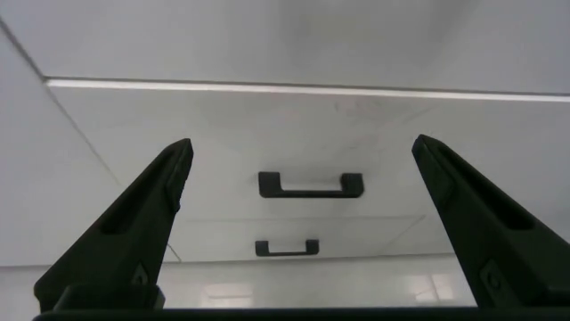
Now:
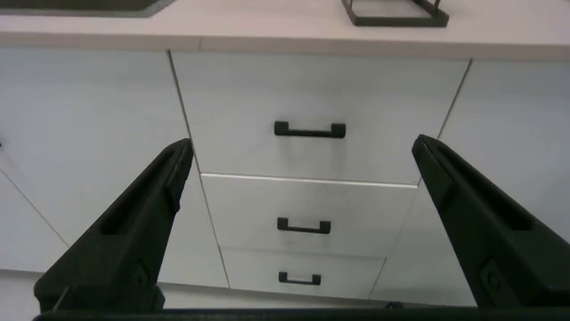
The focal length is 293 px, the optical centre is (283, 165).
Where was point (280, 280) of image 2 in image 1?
[259, 254]
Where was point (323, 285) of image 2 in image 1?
[320, 253]
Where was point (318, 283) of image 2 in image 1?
[315, 252]
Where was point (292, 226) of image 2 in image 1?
[285, 185]
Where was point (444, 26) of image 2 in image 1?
out of view
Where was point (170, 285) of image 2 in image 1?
hidden
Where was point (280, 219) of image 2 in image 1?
[264, 177]
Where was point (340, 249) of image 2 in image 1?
[357, 210]
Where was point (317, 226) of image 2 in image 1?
[329, 183]
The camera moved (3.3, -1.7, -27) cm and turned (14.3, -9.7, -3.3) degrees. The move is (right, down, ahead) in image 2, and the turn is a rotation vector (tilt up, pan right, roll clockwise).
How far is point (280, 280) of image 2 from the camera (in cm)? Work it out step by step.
Match in image 1: (259, 254)
Lens distortion: small
Corrected for the turn = (259, 254) rotated by (-14.3, 9.7, 3.3) degrees = (301, 342)
Shift in y = 342 - 280 = 62 px
Pixels from centre = 342 - 165 = 177 px
Depth = (focal length · move down - pixels from centre · move ahead) / shift = (293 · (-1.7) - 177 · (-27)) / 62 = (-498.1 - (-4779)) / 62 = 4280.9 / 62 = 69.0 cm
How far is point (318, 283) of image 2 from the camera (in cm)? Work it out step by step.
Match in image 1: (315, 252)
Lens distortion: small
Corrected for the turn = (315, 252) rotated by (-14.3, 9.7, 3.3) degrees = (366, 349)
Shift in y = 349 - 283 = 66 px
Pixels from centre = 349 - 165 = 184 px
Depth = (focal length · move down - pixels from centre · move ahead) / shift = (293 · (-1.7) - 184 · (-27)) / 66 = (-498.1 - (-4968)) / 66 = 4469.9 / 66 = 67.7 cm
